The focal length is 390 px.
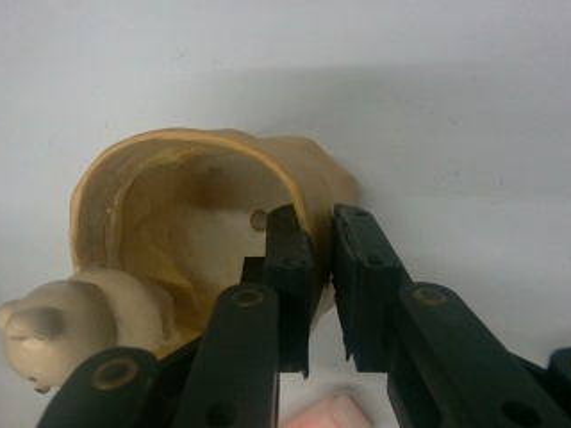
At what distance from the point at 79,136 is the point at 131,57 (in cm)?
5.6

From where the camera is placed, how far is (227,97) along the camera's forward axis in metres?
0.175

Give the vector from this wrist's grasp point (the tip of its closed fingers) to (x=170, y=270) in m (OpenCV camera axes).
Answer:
(-0.051, 0.013, 0.033)

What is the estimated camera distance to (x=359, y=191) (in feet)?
0.516

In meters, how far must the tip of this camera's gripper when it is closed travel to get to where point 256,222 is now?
0.051

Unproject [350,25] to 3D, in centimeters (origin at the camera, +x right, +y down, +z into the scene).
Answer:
(2.5, -7.3, 15.0)

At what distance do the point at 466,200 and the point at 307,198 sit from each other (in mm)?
76

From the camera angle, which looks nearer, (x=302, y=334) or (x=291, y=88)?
(x=302, y=334)

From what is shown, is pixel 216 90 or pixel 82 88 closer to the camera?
pixel 216 90

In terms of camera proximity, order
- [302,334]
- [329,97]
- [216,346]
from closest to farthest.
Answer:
[216,346] → [302,334] → [329,97]

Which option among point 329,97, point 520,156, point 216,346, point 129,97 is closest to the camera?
point 216,346

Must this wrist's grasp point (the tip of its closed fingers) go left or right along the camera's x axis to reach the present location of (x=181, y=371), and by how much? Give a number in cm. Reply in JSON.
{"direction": "left", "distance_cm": 2.5}

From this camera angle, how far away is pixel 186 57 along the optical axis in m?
0.181

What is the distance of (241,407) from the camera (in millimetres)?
49

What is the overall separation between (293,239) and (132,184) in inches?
2.42

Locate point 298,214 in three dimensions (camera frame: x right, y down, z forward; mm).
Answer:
(3, 0, 95)

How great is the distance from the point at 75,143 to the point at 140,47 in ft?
0.224

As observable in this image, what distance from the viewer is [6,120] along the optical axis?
23.7 cm

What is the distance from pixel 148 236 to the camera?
0.137m

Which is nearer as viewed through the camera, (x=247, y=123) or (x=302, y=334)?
(x=302, y=334)

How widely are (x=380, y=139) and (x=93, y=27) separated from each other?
16.2 cm

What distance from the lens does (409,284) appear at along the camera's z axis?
7.4 cm

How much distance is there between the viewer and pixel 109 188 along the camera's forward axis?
11.2 cm

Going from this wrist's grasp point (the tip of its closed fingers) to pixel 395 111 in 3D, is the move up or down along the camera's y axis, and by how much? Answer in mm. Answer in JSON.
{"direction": "up", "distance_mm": 48}

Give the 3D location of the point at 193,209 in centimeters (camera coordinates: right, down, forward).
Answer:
(-3.6, -0.2, 15.0)

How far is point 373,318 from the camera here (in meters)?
0.077
